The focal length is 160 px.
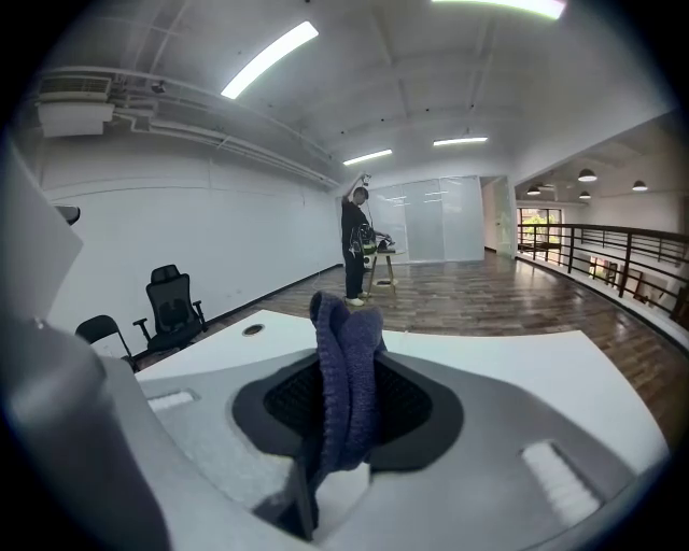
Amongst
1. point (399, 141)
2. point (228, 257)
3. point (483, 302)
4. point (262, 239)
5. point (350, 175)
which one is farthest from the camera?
point (350, 175)

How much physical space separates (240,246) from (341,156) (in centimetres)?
351.1

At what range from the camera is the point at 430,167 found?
3404 millimetres

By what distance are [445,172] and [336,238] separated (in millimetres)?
3494

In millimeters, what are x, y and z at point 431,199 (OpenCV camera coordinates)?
(1949, -1818, 3613)

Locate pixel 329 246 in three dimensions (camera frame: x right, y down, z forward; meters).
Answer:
(-0.650, -0.753, 4.657)

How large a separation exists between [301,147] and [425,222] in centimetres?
342.4

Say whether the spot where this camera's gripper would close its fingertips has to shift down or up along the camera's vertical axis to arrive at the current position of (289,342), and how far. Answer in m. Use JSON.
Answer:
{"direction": "down", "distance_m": 0.101}

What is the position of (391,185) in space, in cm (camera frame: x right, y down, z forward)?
(100.9, -227.0, 387.9)

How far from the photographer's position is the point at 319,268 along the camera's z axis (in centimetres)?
421.7

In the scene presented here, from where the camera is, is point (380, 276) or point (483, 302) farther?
point (380, 276)

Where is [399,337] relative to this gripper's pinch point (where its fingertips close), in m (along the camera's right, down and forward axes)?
(0.102, 0.076, 0.199)

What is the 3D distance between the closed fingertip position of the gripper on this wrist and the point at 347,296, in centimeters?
211.8

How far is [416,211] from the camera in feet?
12.551

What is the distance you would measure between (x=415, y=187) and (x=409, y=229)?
1.083 m

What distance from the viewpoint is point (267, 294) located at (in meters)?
2.821

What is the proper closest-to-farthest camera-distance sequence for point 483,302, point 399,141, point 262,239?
point 483,302 → point 262,239 → point 399,141

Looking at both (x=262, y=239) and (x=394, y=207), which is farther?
(x=394, y=207)

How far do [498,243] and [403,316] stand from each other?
4.278 meters

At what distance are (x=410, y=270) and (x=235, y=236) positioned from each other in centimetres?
344.9

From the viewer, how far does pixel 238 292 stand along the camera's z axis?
2306 mm

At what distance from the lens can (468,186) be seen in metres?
3.182

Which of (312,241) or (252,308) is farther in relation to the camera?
(312,241)

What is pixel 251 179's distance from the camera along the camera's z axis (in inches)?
94.86

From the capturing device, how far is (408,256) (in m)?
4.178

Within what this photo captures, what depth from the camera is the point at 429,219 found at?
147.76 inches

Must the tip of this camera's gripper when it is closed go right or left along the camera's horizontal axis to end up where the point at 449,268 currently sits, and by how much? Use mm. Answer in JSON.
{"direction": "right", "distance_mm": 2099}
